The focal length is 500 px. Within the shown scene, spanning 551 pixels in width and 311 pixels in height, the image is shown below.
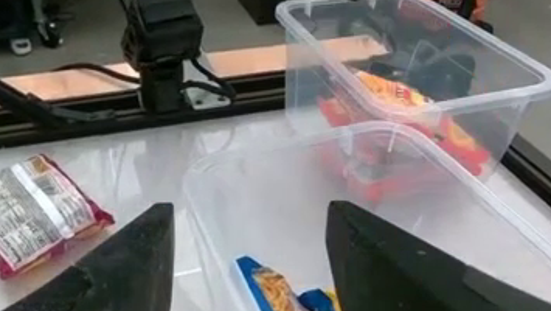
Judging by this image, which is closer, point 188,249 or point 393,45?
point 188,249

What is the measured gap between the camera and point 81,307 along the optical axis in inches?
2.34

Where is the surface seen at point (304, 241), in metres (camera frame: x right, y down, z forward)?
(0.026, 0.083, 0.499)

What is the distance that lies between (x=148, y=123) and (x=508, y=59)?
15.69 inches

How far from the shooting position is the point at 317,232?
510 millimetres

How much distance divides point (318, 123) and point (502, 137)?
0.585ft

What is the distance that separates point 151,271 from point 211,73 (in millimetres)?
609

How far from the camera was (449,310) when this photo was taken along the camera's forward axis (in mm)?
67

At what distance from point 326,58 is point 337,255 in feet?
1.28

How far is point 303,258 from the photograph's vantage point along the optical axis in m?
0.48

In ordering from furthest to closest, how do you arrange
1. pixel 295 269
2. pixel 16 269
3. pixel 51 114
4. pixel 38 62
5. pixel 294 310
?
pixel 38 62
pixel 51 114
pixel 295 269
pixel 16 269
pixel 294 310

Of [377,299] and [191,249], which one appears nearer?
[377,299]

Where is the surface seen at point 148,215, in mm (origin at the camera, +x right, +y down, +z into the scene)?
(-25, 12, 95)

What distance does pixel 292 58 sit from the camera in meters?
0.58

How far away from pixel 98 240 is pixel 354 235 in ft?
1.40

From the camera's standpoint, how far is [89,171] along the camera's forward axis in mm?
547

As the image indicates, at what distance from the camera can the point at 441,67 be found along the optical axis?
595mm

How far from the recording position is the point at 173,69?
602mm

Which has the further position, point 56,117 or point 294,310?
point 56,117

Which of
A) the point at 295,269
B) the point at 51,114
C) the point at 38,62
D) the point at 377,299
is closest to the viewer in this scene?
the point at 377,299

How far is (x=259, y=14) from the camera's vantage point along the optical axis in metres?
2.85

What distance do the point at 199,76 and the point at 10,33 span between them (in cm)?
220.5

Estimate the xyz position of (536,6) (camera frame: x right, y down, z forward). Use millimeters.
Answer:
(1578, -914, 3282)
